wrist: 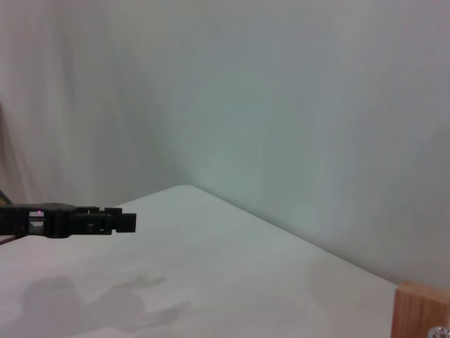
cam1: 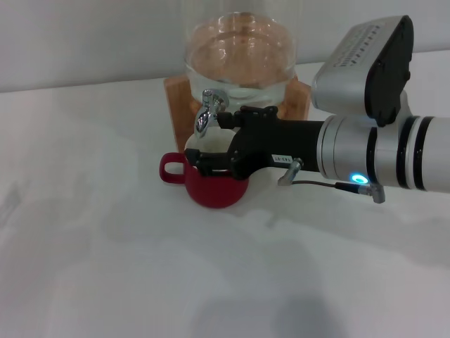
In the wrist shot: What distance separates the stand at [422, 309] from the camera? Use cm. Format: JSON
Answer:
{"value_cm": 27.7}
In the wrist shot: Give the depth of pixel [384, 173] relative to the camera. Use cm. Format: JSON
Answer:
{"value_cm": 48.4}
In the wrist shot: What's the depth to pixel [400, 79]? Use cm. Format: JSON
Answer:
{"value_cm": 43.9}
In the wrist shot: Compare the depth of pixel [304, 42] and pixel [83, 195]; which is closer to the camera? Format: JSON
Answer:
{"value": "pixel [304, 42]"}
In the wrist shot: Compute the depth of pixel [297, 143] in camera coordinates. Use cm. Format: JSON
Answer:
{"value_cm": 57.3}
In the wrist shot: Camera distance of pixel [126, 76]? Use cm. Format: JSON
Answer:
{"value_cm": 88.4}
